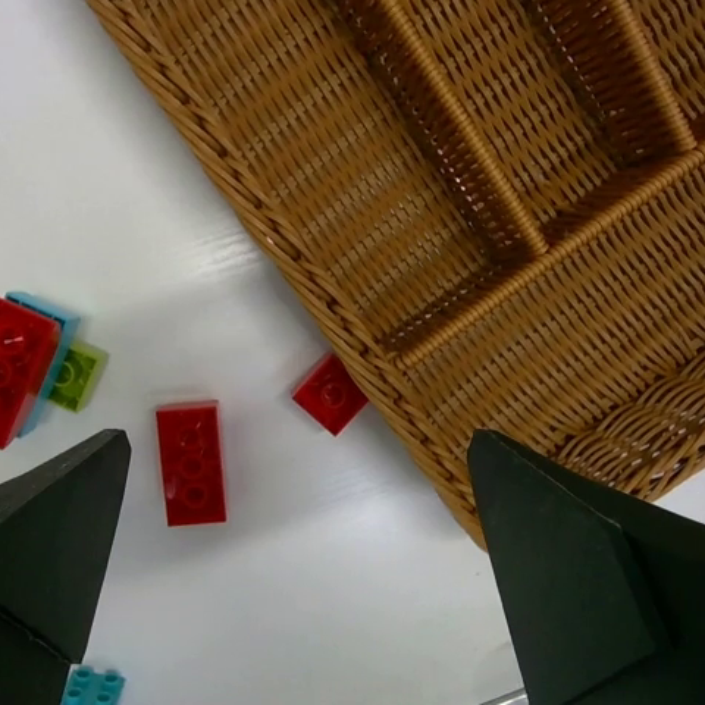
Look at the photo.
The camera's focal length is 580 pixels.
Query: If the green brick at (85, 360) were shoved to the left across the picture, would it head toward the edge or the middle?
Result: The edge.
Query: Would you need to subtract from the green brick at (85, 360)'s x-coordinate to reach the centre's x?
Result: No.
